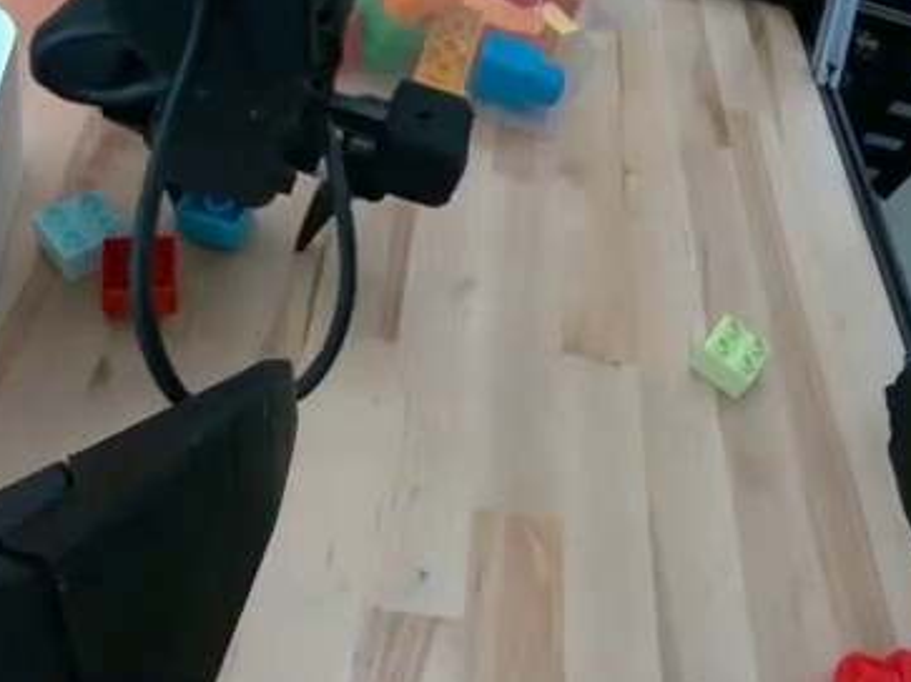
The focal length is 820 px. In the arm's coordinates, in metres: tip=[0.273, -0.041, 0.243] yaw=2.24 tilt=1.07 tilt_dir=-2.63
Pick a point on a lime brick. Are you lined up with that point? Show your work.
Lime brick: at (731, 357)
Going straight down, the gripper lands: below the image
Gap right in the image ≈ 0.183 m
Gap up in the image ≈ 0.184 m
Image right, in the arm's axes = (cos(yaw), sin(yaw)) = (cos(2.24), sin(2.24)) = (-0.620, 0.784)
Image up, in the arm's axes = (-sin(yaw), cos(yaw)) = (-0.784, -0.620)
Move = gap right × image right + gap up × image up = 0.183 × (-0.620, 0.784) + 0.184 × (-0.784, -0.620) = (-0.258, 0.029) m
New position = tip + move = (0.273, -0.041) + (-0.258, 0.029) = (0.015, -0.012) m
Distance to move = √((-0.258)² + 0.029²) = 0.260 m
Lined up (within 0.02 m)? 0.260 ≥ 0.02, so no
